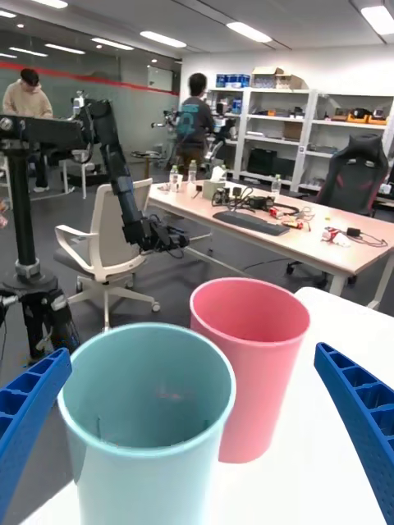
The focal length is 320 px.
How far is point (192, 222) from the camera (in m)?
4.280
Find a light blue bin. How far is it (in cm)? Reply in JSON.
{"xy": [148, 427], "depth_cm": 40.2}
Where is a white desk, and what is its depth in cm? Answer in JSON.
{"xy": [327, 484], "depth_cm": 44.1}
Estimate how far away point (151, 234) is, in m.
0.620
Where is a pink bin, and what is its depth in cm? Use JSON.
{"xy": [251, 360], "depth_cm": 37.1}
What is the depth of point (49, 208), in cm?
441.4
